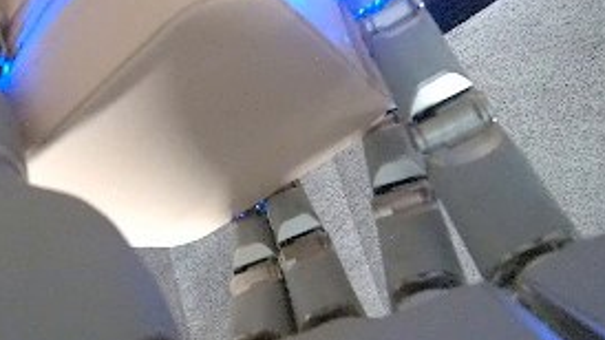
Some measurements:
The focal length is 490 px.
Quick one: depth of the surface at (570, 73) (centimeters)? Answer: That's 39.2 centimeters.
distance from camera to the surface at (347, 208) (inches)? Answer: Roughly 18.2 inches.
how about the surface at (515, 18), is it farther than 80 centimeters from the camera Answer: No
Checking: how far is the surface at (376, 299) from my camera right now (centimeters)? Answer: 44.4 centimeters or so.
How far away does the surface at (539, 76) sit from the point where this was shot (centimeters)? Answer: 40.2 centimeters from the camera.
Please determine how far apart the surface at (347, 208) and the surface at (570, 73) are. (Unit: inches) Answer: They're about 7.4 inches apart.
